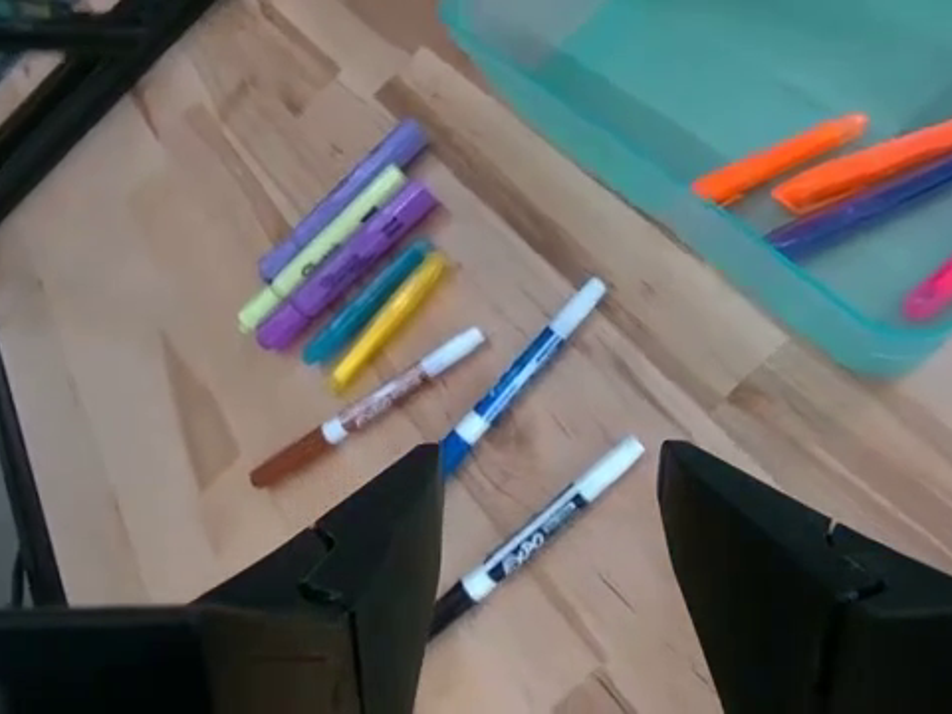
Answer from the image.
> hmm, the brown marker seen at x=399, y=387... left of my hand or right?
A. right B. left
B
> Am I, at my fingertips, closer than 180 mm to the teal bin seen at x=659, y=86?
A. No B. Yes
A
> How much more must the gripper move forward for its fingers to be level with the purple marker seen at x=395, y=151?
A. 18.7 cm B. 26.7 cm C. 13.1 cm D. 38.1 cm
B
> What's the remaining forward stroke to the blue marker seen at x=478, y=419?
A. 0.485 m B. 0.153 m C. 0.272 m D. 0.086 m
B
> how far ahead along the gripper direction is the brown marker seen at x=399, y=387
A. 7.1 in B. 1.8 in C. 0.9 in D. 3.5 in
A
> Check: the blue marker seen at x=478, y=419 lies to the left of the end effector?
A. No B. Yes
B
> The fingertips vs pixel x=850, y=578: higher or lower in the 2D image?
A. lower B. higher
B
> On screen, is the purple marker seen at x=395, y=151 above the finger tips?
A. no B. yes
B
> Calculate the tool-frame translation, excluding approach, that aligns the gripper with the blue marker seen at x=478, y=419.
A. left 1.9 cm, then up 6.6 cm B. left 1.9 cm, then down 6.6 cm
B
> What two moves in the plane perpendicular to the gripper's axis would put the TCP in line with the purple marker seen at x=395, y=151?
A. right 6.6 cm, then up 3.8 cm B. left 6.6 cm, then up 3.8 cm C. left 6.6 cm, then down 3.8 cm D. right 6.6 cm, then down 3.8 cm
B
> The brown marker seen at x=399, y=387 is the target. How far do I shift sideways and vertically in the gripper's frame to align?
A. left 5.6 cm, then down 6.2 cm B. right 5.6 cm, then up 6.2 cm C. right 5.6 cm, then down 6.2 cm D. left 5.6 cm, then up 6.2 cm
A
